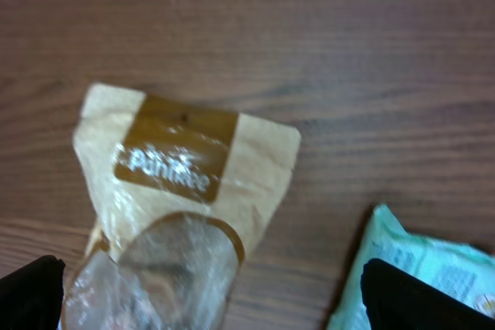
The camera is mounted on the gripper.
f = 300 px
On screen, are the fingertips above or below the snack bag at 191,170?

Below

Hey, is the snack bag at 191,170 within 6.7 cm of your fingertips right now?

No

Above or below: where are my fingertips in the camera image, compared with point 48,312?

Above

